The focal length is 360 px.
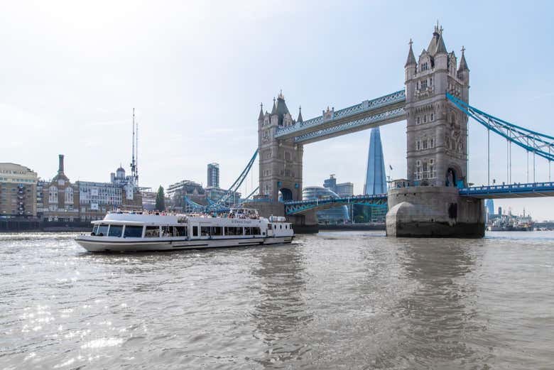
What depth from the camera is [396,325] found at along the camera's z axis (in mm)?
8727

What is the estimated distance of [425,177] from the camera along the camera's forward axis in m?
55.0

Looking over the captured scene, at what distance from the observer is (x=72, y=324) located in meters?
9.08

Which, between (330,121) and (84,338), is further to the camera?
(330,121)

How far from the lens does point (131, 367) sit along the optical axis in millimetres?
6441

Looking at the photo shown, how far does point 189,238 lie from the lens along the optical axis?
31672 mm

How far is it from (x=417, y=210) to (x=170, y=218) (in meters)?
33.4

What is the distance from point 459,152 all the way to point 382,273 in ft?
155

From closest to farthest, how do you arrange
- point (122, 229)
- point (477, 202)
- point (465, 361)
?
point (465, 361) → point (122, 229) → point (477, 202)

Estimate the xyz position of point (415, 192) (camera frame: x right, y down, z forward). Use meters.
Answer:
(18.96, 1.07, 49.72)

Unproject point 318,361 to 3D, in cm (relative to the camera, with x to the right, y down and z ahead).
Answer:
(77, 325, 668)

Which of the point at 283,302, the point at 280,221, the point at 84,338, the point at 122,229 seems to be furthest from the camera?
the point at 280,221

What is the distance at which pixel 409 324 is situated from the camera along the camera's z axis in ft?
28.8

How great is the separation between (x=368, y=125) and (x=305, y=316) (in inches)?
2466

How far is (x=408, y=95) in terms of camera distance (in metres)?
57.4

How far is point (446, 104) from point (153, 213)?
44.9 metres

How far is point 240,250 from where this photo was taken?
31906 millimetres

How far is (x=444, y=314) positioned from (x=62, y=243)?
134 ft

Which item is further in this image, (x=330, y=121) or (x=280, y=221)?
(x=330, y=121)

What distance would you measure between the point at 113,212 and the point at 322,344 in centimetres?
2600

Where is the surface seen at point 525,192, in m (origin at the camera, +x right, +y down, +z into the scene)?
(31.36, 0.99, 45.78)

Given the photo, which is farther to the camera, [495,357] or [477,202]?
[477,202]

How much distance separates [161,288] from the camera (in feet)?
44.0
